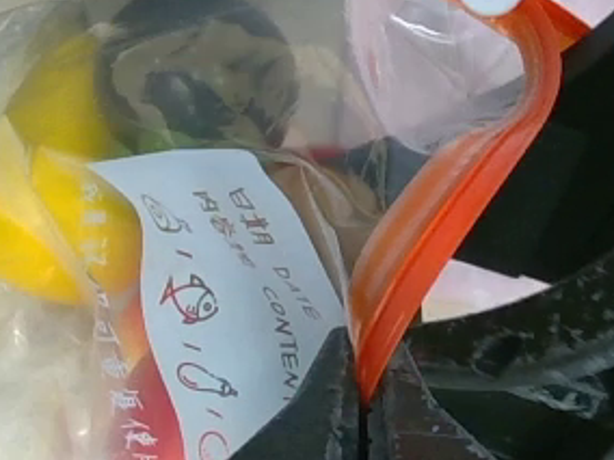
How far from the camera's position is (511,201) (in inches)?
8.39

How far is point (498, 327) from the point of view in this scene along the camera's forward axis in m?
0.148

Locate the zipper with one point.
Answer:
(407, 245)

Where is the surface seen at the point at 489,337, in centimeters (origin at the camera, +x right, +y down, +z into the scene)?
(3.2, 1.9, 14.8)

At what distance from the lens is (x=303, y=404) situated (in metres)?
0.110

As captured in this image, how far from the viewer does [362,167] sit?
0.225 meters

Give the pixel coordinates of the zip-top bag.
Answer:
(126, 245)

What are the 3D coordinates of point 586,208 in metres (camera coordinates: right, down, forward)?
(0.071, -0.005, 0.210)

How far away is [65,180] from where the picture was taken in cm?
26.4

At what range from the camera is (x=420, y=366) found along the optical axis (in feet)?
0.501

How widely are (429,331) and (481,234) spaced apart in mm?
71

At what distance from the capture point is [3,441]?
320 millimetres

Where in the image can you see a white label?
(223, 309)

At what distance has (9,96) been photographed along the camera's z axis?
11.92 inches
